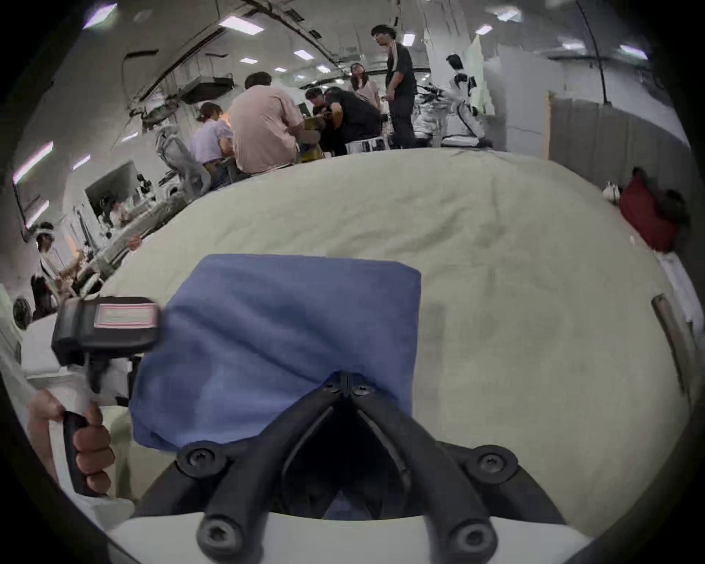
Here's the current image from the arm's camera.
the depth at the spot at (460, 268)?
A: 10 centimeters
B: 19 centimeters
B
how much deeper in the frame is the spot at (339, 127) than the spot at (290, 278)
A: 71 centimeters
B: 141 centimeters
B
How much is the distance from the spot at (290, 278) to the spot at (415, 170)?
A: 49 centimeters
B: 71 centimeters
A
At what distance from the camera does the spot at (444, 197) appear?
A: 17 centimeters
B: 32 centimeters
B
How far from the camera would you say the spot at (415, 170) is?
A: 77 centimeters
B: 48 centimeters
B
